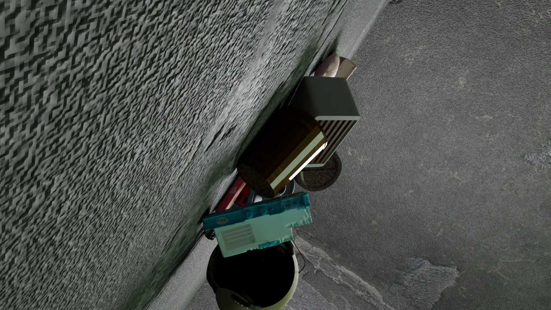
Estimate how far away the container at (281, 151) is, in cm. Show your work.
Endpoints: (246, 184), (313, 118)
True span ≈ 20.1 cm
Apparent span = sqrt((313 - 246)^2 + (184 - 118)^2) = 94 px
Focal length ≈ 390 px
Distance from the camera = focal length * true span / apparent span = 390 * 20.1 / 94 = 83.4 cm
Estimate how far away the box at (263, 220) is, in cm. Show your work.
Endpoints: (203, 229), (310, 203)
True span ≈ 24.4 cm
Apparent span = sqrt((310 - 203)^2 + (229 - 203)^2) = 110 px
Distance from the camera = focal length * true span / apparent span = 390 * 24.4 / 110 = 86.5 cm
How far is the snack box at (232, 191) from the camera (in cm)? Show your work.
Endpoints: (240, 176), (216, 211)
True span ≈ 10.4 cm
Apparent span = sqrt((240 - 216)^2 + (211 - 176)^2) = 42 px
Distance from the camera = focal length * true span / apparent span = 390 * 10.4 / 42 = 96.6 cm
